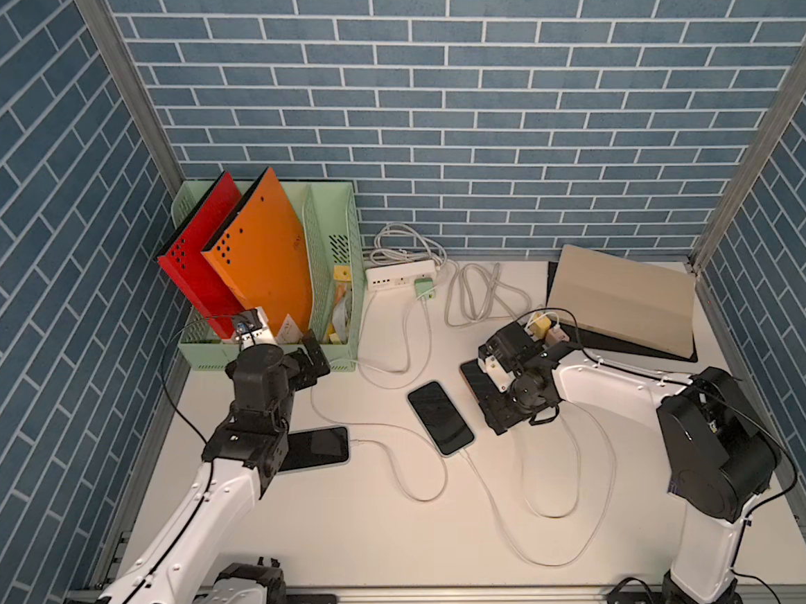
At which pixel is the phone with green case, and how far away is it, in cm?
(436, 415), 96.7 cm
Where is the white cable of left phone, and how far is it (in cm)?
(399, 427), 96.2 cm
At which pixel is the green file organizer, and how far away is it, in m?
(188, 197), 1.002 m
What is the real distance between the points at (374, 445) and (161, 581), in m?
0.514
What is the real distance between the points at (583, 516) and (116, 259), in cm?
91.8
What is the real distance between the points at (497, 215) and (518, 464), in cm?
55.9
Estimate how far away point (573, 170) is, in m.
1.076
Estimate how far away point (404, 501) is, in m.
0.863
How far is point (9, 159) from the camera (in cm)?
66.6
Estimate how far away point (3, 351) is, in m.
0.659
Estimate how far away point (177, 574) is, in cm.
44.7
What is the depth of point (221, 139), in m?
1.026
